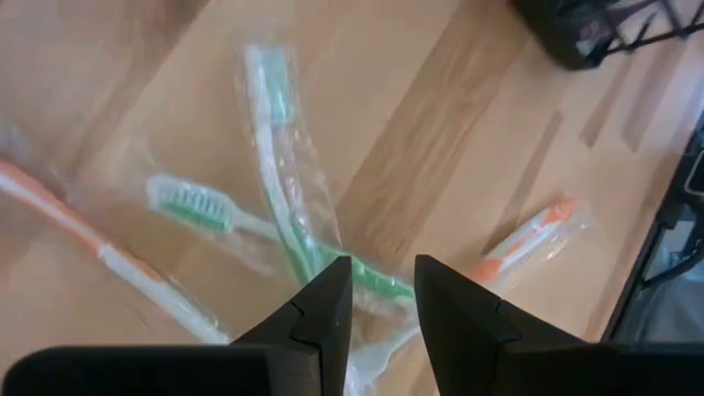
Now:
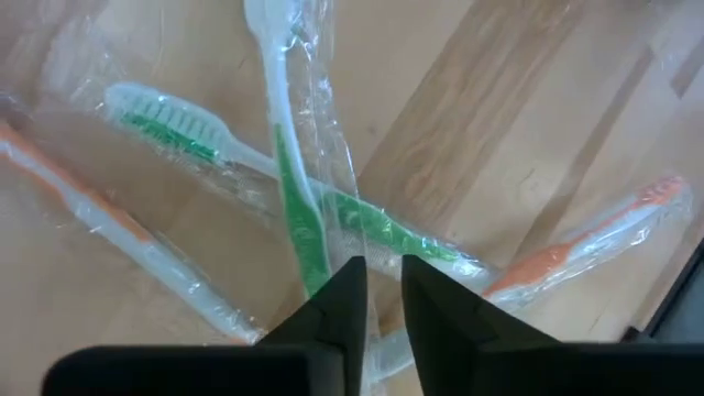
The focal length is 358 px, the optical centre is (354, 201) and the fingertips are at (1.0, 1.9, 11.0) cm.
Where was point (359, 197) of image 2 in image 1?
[336, 247]
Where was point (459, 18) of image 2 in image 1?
[399, 97]
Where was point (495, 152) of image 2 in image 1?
[439, 199]
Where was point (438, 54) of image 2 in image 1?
[385, 125]
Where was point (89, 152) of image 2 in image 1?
[119, 215]
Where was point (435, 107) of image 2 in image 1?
[386, 165]
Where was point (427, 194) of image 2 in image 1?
[384, 236]
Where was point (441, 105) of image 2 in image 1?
[391, 162]
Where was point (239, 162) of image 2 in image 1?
[242, 228]
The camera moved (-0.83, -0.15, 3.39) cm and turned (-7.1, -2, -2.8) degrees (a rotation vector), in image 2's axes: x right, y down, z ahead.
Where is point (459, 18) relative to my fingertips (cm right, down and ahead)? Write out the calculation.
In image 1: (399, 97)
Lens distortion: small
With the camera's turn undone = (399, 97) rotated by (7.1, 2, 2.8) degrees = (421, 49)
Disparity in x = 421 - 459 = -38 px
Pixels from centre = 421 - 354 = 67 px
Depth = (focal length * move right - pixels from centre * move ahead) / disparity = (358 * (-0.83) - 67 * 3.39) / (-38) = (-297.14 - 227.13) / (-38) = -524.27 / (-38) = 13.8 cm
Right of the camera = (x - centre x) * depth / focal length = (459 - 354) * 13.8 / 358 = 4.0 cm
Down from the camera = (y - centre y) * depth / focal length = (18 - 201) * 13.8 / 358 = -7.1 cm
From the fingertips = (right, down, depth) - fingertips = (4.0, -7.1, 13.8) - (1.0, 1.9, 11.0) = (3.0, -9.0, 2.8) cm
Would the fingertips close on that exact spot? no
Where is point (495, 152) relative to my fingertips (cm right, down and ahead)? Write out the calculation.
In image 1: (439, 199)
Lens distortion: small
With the camera's turn undone = (439, 199) rotated by (7.1, 2, 2.8) degrees = (454, 159)
Disparity in x = 454 - 495 = -41 px
Pixels from centre = 454 - 354 = 100 px
Depth = (focal length * move right - pixels from centre * move ahead) / disparity = (358 * (-0.83) - 100 * 3.39) / (-41) = (-297.14 - 339) / (-41) = -636.14 / (-41) = 15.5 cm
Right of the camera = (x - centre x) * depth / focal length = (495 - 354) * 15.5 / 358 = 6.1 cm
Down from the camera = (y - centre y) * depth / focal length = (152 - 201) * 15.5 / 358 = -2.1 cm
From the fingertips = (right, down, depth) - fingertips = (6.1, -2.1, 15.5) - (1.0, 1.9, 11.0) = (5.1, -4.0, 4.5) cm
Would the fingertips close on that exact spot? no
